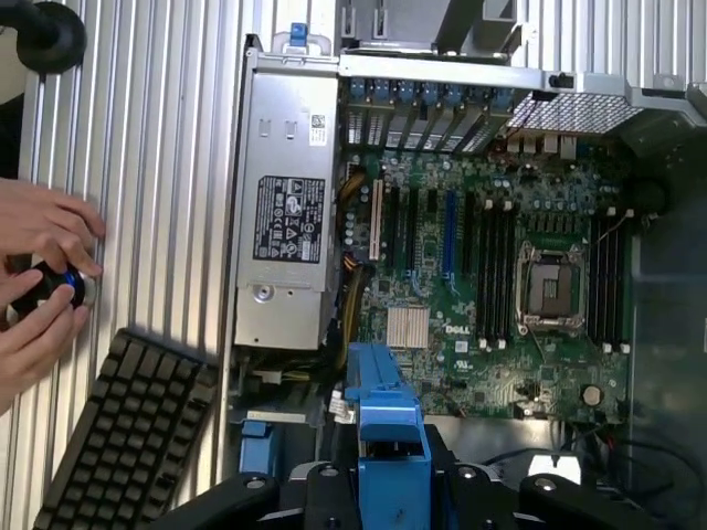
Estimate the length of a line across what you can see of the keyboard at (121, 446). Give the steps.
True size ≈ 12.0 cm
Endpoints: (77, 427), (182, 472)
Size in pixels = √((182 - 77)² + (472 - 427)²) = 114 px
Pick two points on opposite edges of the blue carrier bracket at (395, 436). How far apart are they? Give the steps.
True size ≈ 1.8 cm
Endpoints: (357, 440), (425, 433)
Size in pixels = √((425 - 357)² + (440 - 433)²) = 68 px
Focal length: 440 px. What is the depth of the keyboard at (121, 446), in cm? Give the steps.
Depth = focal length · true size / size in pixels = 440 · 12.0 / 114 = 46.3 cm
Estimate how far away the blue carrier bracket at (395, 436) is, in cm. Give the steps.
Depth = focal length · true size / size in pixels = 440 · 1.8 / 68 = 11.6 cm
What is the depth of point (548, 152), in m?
0.461
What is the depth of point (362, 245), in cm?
47.5
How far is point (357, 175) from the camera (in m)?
0.415
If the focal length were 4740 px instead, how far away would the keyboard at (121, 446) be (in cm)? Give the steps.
Depth = focal length · true size / size in pixels = 4740 · 12.0 / 114 = 498.9 cm
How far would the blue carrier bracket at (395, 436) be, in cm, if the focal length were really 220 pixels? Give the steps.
Depth = focal length · true size / size in pixels = 220 · 1.8 / 68 = 5.8 cm
